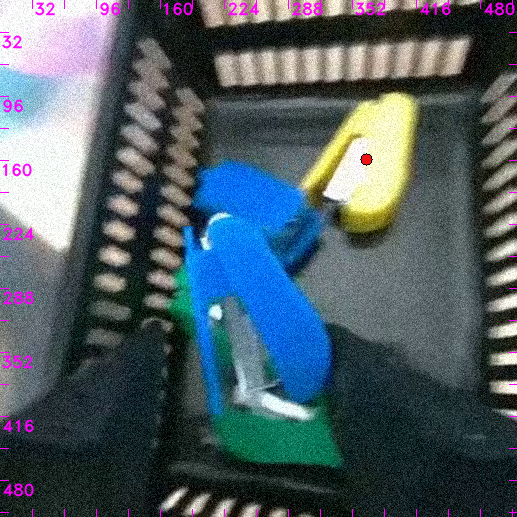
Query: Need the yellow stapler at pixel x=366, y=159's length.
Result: Around 1.5 inches.
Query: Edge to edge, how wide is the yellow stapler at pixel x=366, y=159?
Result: Around 1.0 inches.
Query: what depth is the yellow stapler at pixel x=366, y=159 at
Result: Around 5.3 inches.
